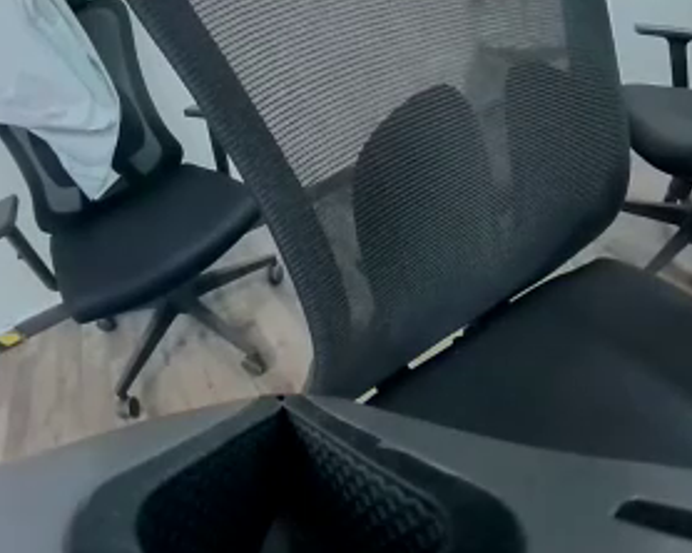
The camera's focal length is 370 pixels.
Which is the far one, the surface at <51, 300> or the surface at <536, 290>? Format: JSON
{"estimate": "surface at <51, 300>"}

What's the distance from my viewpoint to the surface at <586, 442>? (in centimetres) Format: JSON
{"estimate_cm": 35.4}

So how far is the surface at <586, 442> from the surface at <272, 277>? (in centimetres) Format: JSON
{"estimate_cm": 100.0}

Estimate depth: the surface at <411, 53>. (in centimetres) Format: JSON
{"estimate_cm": 26.0}

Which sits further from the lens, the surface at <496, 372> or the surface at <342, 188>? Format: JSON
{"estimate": "surface at <496, 372>"}

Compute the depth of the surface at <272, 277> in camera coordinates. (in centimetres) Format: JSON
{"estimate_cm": 121.5}

